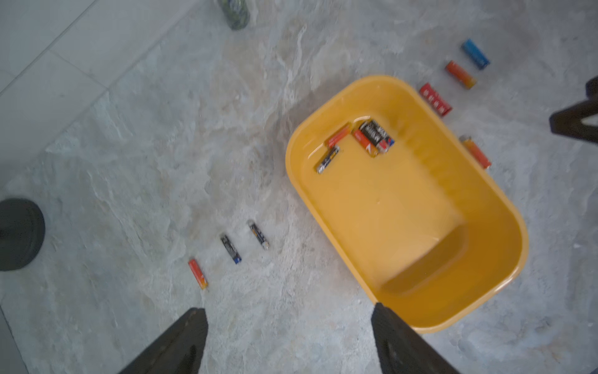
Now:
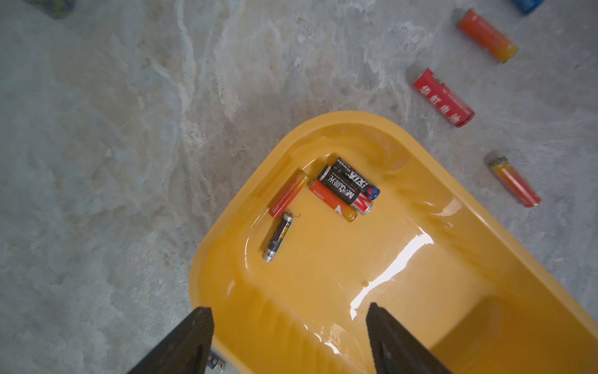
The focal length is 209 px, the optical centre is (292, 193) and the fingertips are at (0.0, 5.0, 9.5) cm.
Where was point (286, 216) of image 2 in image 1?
[336, 146]
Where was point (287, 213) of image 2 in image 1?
[337, 145]
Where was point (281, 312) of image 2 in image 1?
[320, 210]
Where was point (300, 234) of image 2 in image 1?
[341, 163]
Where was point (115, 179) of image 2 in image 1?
[236, 111]
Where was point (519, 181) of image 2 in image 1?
[480, 153]
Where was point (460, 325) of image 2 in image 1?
[441, 242]
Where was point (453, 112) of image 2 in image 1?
[440, 105]
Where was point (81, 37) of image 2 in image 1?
[243, 40]
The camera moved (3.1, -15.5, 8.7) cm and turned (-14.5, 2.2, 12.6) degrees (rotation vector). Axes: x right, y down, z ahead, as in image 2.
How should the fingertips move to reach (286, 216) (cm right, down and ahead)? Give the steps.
In image 1: (336, 146)
Lens distortion: small
With the camera's turn undone = (336, 146) rotated by (14.5, -2.2, -12.6) degrees = (313, 78)
Shift in y = 78 - 216 = -138 px
Pixels from centre = 78 - 193 = -115 px
Depth = (focal length * move down - pixels from centre * move ahead) / shift = (209 * (-15.5) - (-115) * 8.7) / (-138) = (-3239.5 - (-1000.5)) / (-138) = -2239 / (-138) = 16.2 cm
Right of the camera ~ -0.4 cm
Down from the camera ~ 1.6 cm
From the fingertips = (right, down, depth) - fingertips = (-0.4, 1.6, 16.2) - (0.0, 5.0, 9.5) = (-0.4, -3.4, 6.7) cm
Is that point where the fingertips would close? no
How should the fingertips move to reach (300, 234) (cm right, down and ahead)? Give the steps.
In image 1: (341, 163)
Lens distortion: small
With the camera's turn undone = (341, 163) rotated by (14.5, -2.2, -12.6) degrees = (322, 96)
Shift in y = 96 - 234 = -138 px
Pixels from centre = 96 - 193 = -97 px
Depth = (focal length * move down - pixels from centre * move ahead) / shift = (209 * (-15.5) - (-97) * 8.7) / (-138) = (-3239.5 - (-843.9)) / (-138) = -2395.6 / (-138) = 17.4 cm
Right of the camera ~ 0.7 cm
Down from the camera ~ 3.2 cm
From the fingertips = (right, down, depth) - fingertips = (0.7, 3.2, 17.4) - (0.0, 5.0, 9.5) = (0.7, -1.8, 7.9) cm
Is that point where the fingertips would close? no
